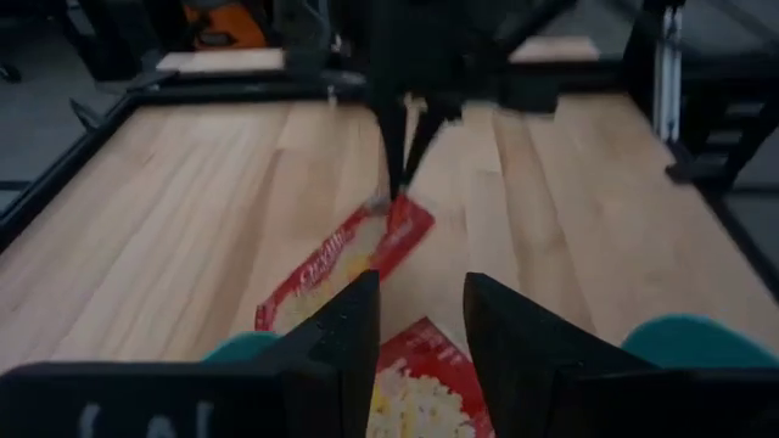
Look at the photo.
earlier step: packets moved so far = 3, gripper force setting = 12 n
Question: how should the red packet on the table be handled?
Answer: grip it gently by an edge so you don't crush or tear it.

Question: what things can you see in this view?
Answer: there are two red packets, a wooden tabletop, two teal objects at the bottom, dark gripper fingers and another robot arm.

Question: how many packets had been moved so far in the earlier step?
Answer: 3 packets had been moved so far.

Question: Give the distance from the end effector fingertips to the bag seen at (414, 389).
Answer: around 10.8 cm

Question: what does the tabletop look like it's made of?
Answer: it looks like it's made of light wood planks.

